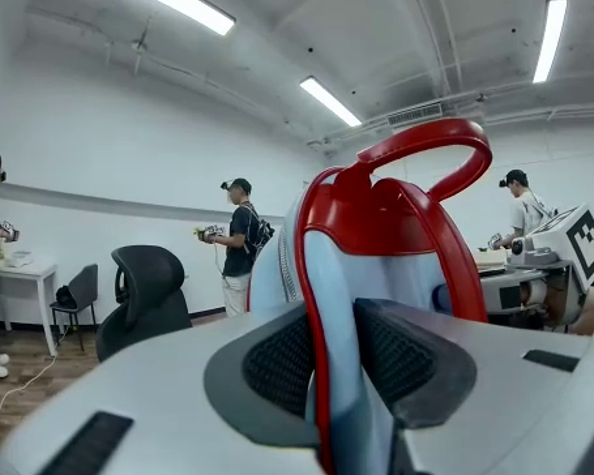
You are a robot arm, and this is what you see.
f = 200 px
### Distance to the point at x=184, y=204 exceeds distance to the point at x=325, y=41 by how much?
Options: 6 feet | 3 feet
3 feet

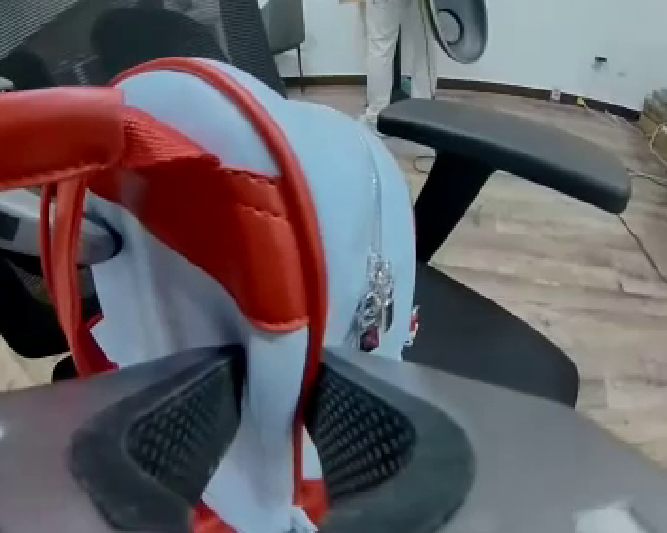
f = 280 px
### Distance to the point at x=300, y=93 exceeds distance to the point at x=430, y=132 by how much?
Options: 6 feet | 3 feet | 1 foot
6 feet

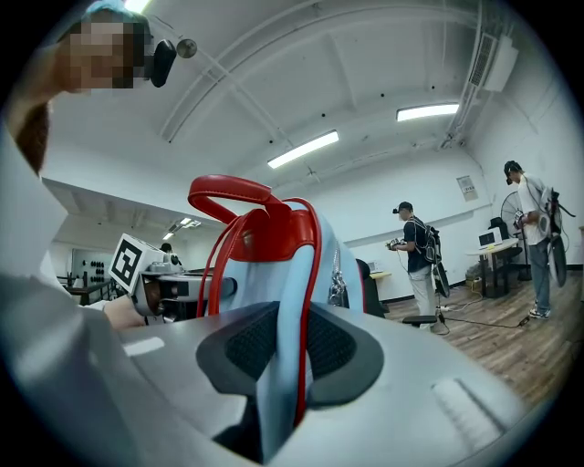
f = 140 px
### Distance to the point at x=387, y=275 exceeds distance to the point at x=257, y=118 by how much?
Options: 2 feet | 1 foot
1 foot

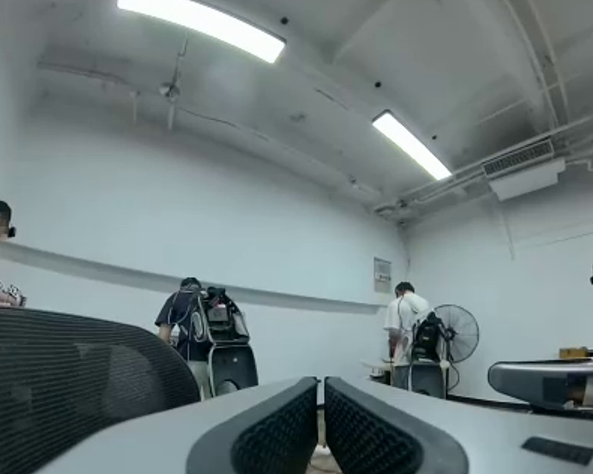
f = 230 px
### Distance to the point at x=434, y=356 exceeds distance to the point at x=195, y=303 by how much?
1 foot.

